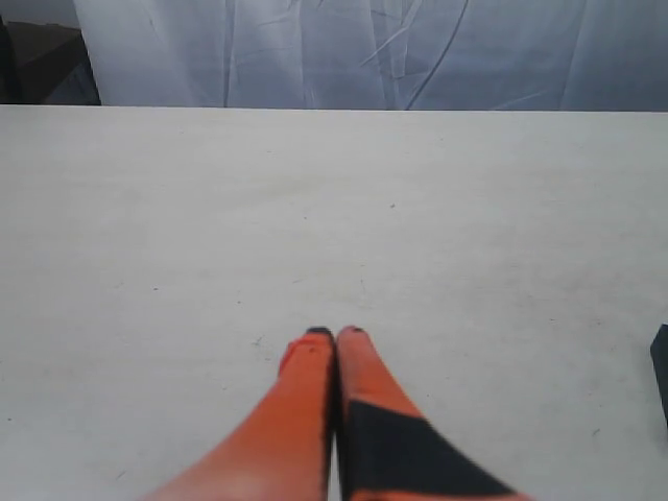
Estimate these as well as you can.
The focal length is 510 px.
distance from the surface at (429,367) to the surface at (531,423) = 6.5 centimetres
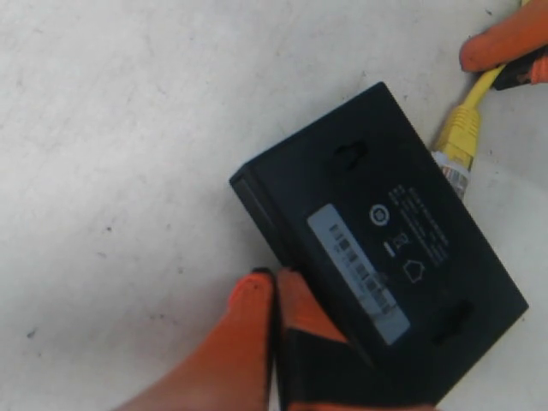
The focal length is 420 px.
distance from the surface at (442,175) to the surface at (499,92) = 7.8 centimetres
